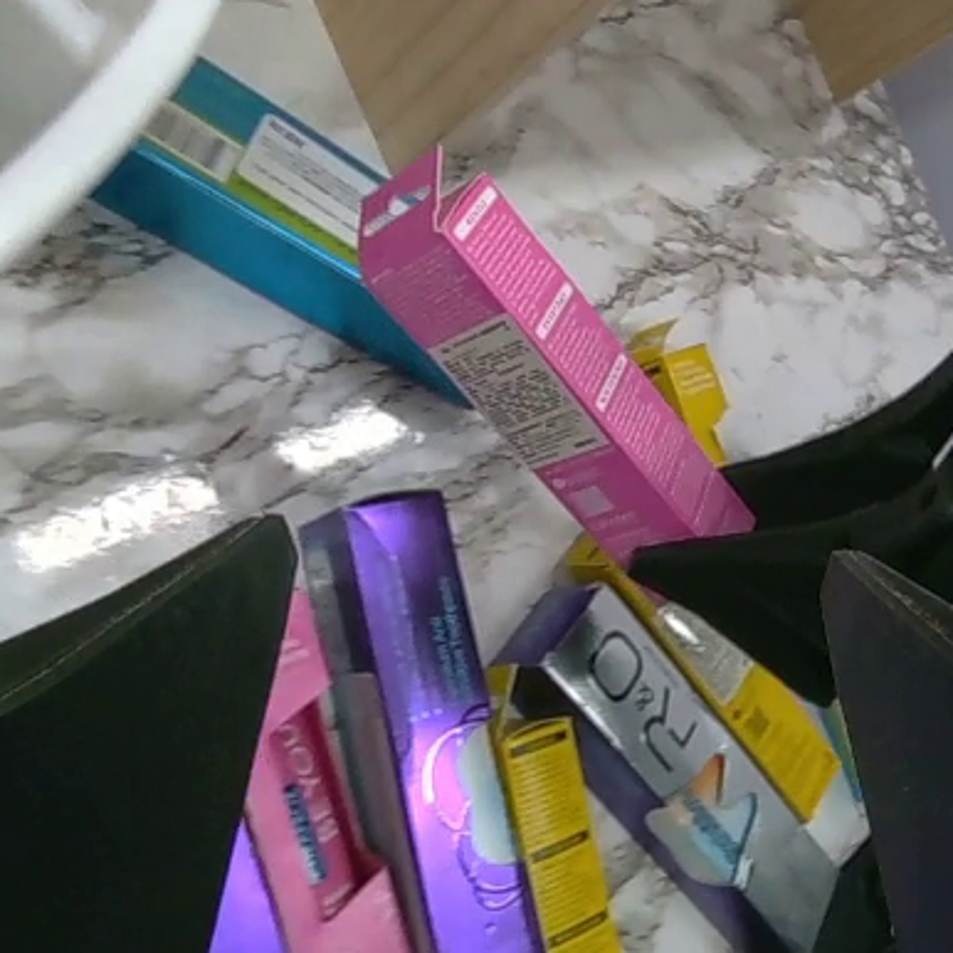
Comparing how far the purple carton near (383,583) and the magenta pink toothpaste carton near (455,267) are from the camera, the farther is the purple carton.
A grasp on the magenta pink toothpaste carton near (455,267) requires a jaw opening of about 0.05 m.
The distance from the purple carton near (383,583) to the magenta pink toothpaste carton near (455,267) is 0.11 m.
